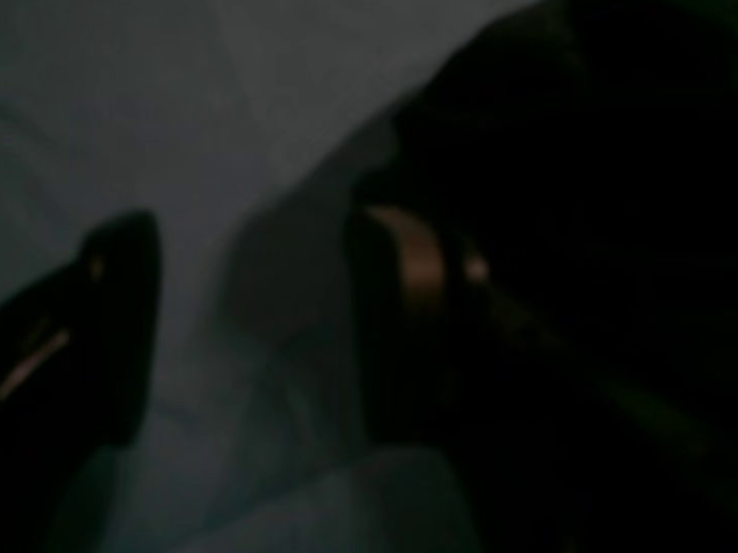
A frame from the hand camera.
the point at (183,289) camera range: 15.3 cm
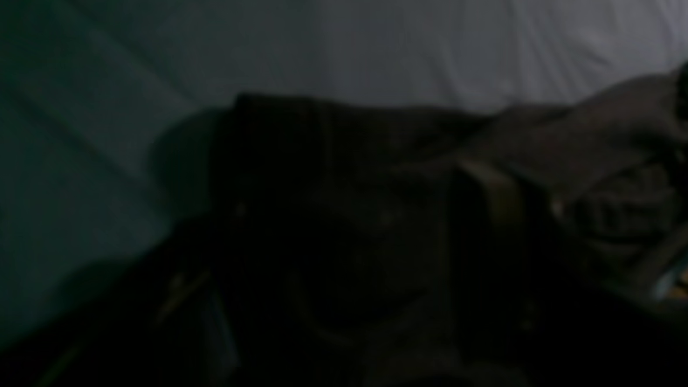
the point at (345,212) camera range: 16.4 cm
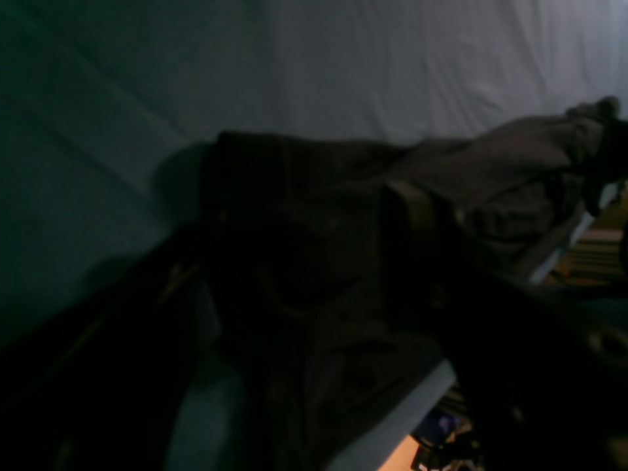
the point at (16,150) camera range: 11.1 cm
